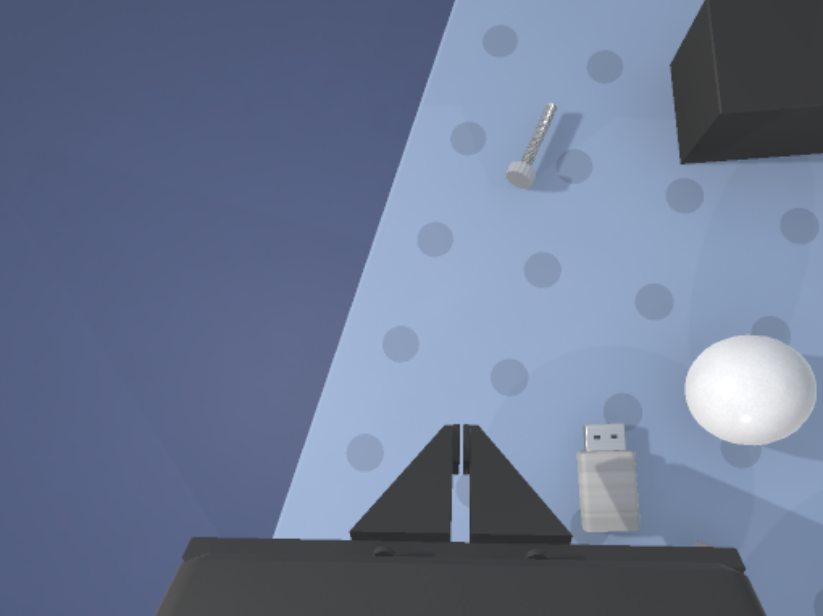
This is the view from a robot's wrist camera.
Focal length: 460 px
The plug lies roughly 6.8 cm from the fingertips.
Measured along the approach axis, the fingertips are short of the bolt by 9.7 cm.
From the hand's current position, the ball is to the right.
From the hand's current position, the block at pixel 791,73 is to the right.
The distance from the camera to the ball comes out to 14.9 cm.
